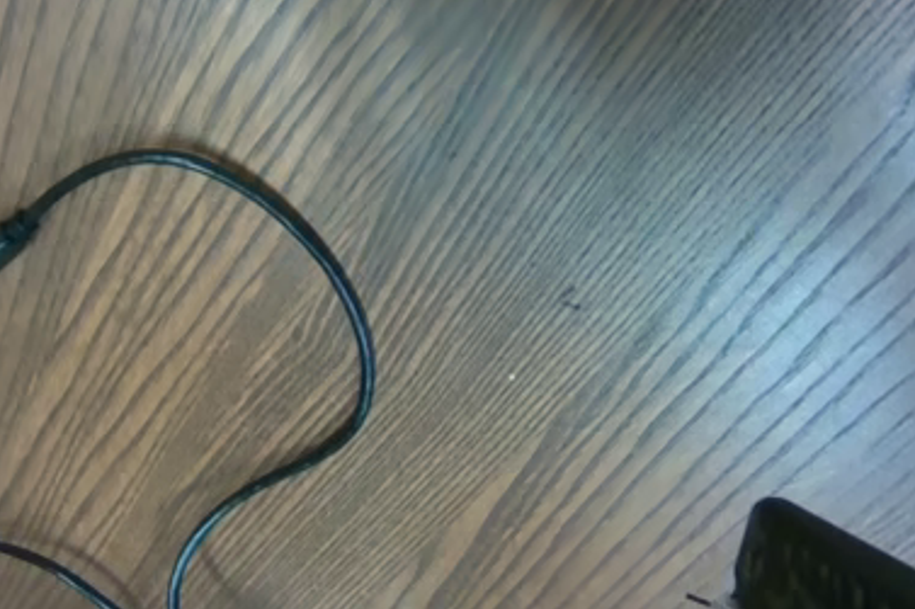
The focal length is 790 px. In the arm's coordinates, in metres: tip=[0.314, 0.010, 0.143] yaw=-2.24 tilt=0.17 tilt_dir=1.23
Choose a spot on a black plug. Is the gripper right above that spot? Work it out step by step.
Black plug: pixel (3, 241)
Where the gripper would land: (447, 123)
Gap right in the image ~ -0.153 m
Gap up in the image ~ -0.052 m
Image right, in the arm's axes = (cos(yaw), sin(yaw)) = (cos(-2.24), sin(-2.24)) = (-0.620, -0.784)
Image up, in the arm's axes = (-sin(yaw), cos(yaw)) = (0.784, -0.620)
Move = gap right * image right + gap up * image up = -0.153 * (-0.620, -0.784) + (-0.052) * (0.784, -0.620) = (0.054, 0.152) m
Goal = tip + move = (0.314, 0.010) + (0.054, 0.152) = (0.368, 0.162) m
Length of the move = sqrt(0.054**2 + 0.152**2) = 0.161 m
Lined up (within 0.02 m)? 0.161 >= 0.02, so no
